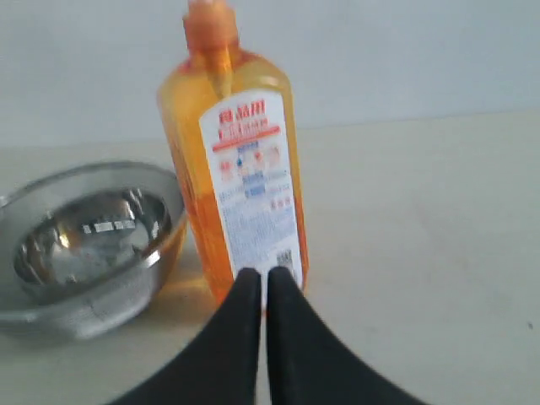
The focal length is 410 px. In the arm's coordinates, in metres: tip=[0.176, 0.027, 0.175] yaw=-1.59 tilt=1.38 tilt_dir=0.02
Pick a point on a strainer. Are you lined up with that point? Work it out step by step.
Strainer: at (85, 245)
Spot straight below the gripper: below the image
Offset right in the image: about -0.203 m
Offset up in the image: about 0.238 m
Image right, in the arm's axes = (cos(yaw), sin(yaw)) = (cos(-1.59), sin(-1.59)) = (-0.019, -1.000)
Image up, in the arm's axes = (-sin(yaw), cos(yaw)) = (1.000, -0.019)
Move = offset right * image right + offset up * image up = -0.203 * (-0.019, -1.000) + 0.238 * (1.000, -0.019) = (0.242, 0.198) m
Goal = tip + move = (0.176, 0.027) + (0.242, 0.198) = (0.418, 0.225) m
Distance to move = sqrt(0.242^2 + 0.198^2) = 0.313 m
Lined up (within 0.02 m)? 0.313 >= 0.02, so no
